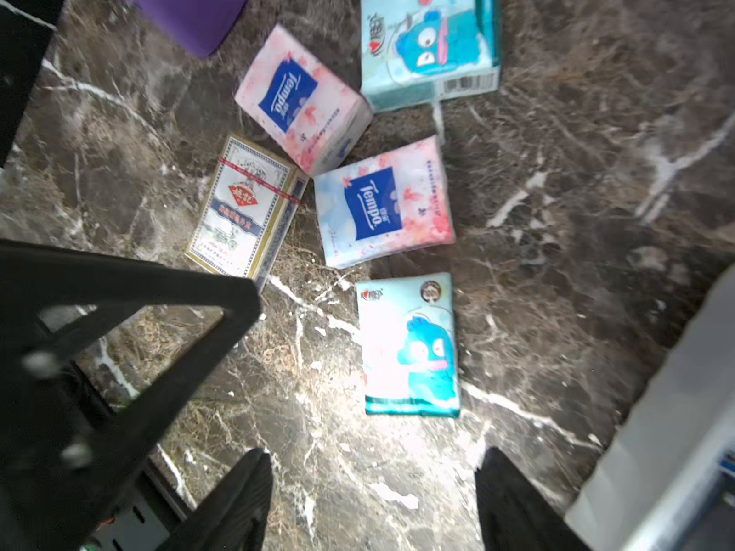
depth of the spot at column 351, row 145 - 7.9 in
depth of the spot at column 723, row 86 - 5.9 in
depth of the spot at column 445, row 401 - 6.4 in
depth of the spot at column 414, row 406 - 6.5 in
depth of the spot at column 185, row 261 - 9.8 in
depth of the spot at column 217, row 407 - 9.4 in
